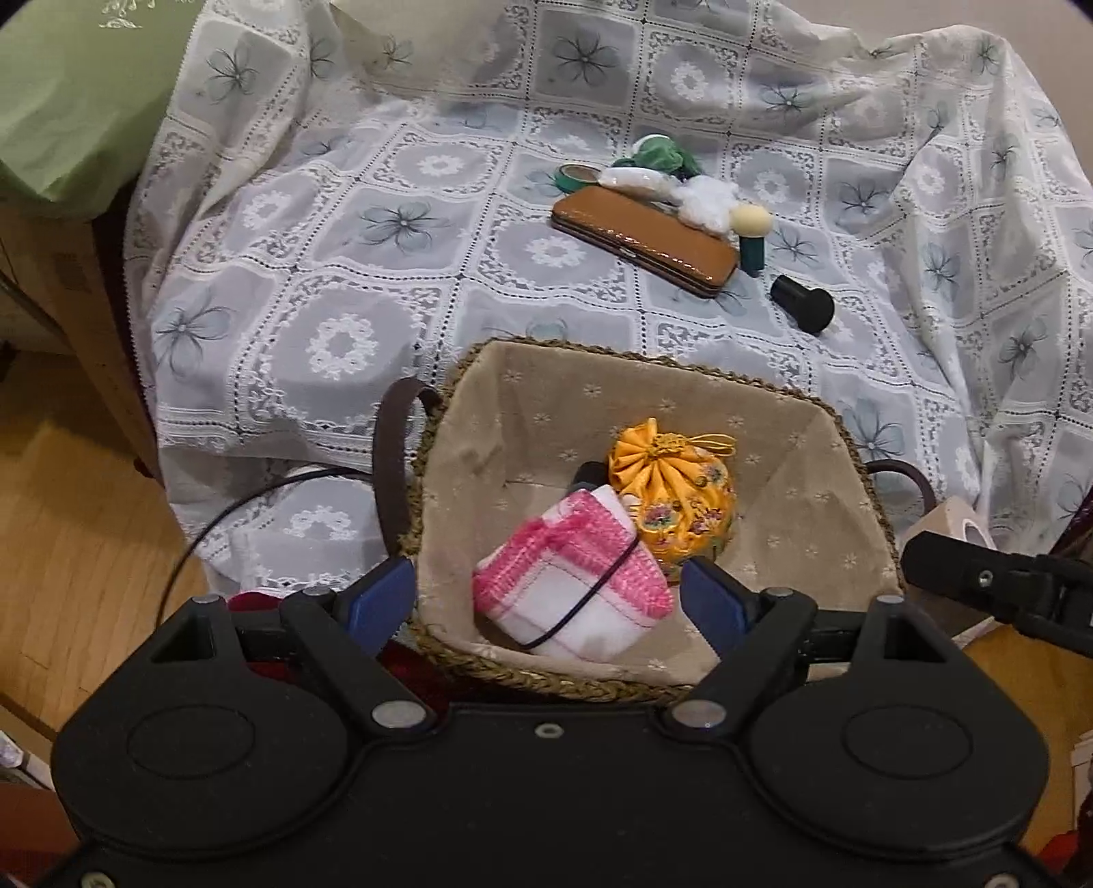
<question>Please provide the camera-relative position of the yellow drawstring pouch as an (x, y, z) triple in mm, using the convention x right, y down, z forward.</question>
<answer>(67, 25, 267)</answer>
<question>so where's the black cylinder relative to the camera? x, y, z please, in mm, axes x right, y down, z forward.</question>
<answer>(201, -115, 360)</answer>
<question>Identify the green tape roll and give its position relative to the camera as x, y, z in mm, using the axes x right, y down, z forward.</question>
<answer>(24, -247, 425)</answer>
